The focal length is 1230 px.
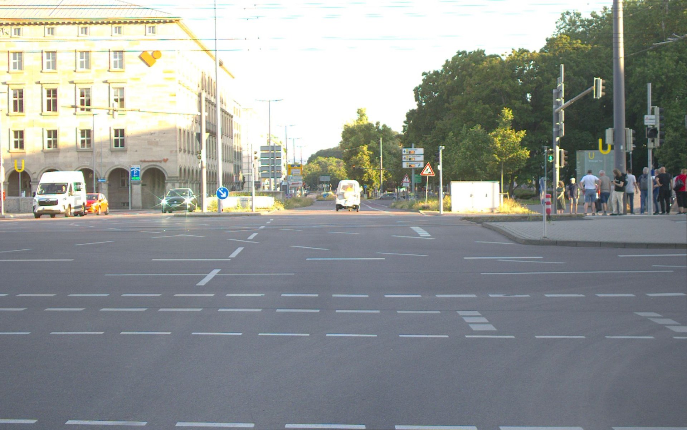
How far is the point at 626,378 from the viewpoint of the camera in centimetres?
1009

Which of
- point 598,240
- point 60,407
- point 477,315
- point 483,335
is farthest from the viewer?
point 598,240

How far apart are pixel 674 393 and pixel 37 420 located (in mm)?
4760

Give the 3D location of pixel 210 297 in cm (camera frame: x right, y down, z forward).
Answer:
(-175, 114, 1633)

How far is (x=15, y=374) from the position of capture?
32.6ft

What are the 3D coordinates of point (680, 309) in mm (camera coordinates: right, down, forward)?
(4209, 1212, 15223)

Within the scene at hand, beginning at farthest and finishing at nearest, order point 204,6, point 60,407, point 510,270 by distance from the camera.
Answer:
point 204,6 → point 510,270 → point 60,407

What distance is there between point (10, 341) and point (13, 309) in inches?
116

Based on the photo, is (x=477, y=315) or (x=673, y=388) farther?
(x=477, y=315)

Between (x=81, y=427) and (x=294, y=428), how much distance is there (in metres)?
1.36

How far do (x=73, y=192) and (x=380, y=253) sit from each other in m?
48.8

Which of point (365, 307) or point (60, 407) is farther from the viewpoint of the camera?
point (365, 307)

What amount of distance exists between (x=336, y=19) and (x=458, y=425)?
31565mm

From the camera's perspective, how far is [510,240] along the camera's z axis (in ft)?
91.8

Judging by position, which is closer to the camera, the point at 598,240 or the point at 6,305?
the point at 6,305

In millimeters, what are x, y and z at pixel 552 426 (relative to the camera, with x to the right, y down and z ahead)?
(1393, 1416, 8090)

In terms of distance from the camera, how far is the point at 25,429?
25.5 feet

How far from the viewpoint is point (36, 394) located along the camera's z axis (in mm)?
8960

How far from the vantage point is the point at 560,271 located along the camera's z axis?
2021 centimetres

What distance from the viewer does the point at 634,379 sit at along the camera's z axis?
10055mm

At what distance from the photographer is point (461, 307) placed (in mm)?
15231

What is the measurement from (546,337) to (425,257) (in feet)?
35.6

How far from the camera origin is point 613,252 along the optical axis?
78.6 ft
